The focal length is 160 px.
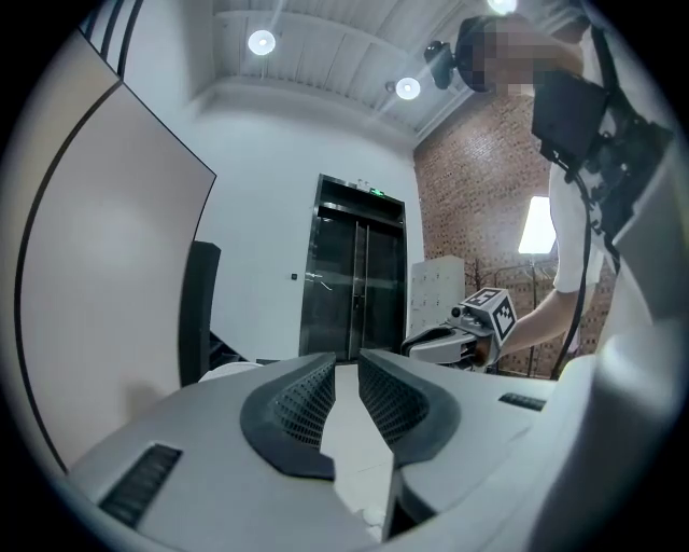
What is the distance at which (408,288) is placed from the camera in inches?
118.67

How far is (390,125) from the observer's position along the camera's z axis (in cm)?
342.3

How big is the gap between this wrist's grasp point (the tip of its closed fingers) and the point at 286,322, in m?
2.363

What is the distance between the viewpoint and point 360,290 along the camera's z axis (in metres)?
2.819

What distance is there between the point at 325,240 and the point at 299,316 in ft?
4.229

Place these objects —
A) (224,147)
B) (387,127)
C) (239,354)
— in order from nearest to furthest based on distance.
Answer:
(239,354) < (224,147) < (387,127)

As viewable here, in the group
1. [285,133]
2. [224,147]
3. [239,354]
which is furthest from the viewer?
[285,133]

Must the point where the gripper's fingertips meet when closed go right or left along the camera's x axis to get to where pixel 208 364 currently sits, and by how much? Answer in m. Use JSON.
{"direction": "left", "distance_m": 0.920}

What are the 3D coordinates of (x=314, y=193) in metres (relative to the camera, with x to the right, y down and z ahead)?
(-0.557, -1.366, 2.621)

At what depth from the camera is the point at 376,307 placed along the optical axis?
9.537 ft

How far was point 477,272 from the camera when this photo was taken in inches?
77.23

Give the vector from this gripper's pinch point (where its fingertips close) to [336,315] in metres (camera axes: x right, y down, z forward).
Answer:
(-0.184, 0.645, 2.499)

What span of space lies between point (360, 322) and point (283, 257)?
5.423 feet

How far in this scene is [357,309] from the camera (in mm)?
2750

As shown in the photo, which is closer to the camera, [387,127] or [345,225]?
[345,225]

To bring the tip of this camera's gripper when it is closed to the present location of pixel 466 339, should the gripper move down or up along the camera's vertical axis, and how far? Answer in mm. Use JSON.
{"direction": "down", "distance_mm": 39}

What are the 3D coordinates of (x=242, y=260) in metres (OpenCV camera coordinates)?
(-1.484, -0.175, 2.084)

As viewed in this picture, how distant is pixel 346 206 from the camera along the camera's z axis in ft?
9.481

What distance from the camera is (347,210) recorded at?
2751 mm

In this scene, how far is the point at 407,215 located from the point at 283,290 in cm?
289.3

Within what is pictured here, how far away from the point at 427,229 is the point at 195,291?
149.81 inches

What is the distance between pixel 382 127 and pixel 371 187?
2.209 m

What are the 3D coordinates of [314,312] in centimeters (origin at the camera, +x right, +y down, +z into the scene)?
(-50.5, 61.6, 247.8)

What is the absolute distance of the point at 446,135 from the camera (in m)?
2.719

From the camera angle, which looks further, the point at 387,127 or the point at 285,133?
the point at 387,127

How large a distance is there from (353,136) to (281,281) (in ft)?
11.752

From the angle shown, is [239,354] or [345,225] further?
[345,225]
